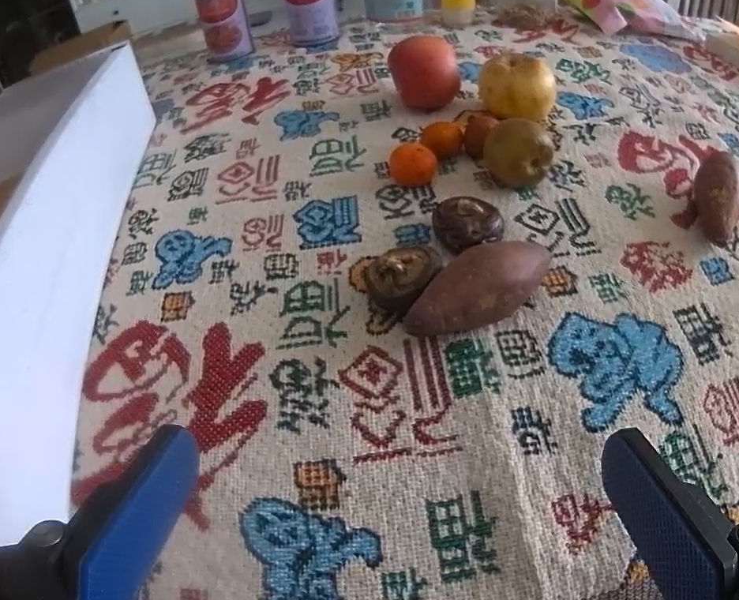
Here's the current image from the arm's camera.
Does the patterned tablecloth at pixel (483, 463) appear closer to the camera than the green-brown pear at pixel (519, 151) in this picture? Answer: yes
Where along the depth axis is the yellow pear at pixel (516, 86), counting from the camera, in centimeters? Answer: Estimated at 35.2 centimeters.
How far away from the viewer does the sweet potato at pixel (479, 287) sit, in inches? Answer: About 9.1 inches from the camera.
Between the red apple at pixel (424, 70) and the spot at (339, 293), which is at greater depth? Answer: My answer is the red apple at pixel (424, 70).
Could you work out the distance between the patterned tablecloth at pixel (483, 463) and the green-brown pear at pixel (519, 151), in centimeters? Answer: 20.1 centimeters or so.
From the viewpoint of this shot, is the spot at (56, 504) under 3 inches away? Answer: no
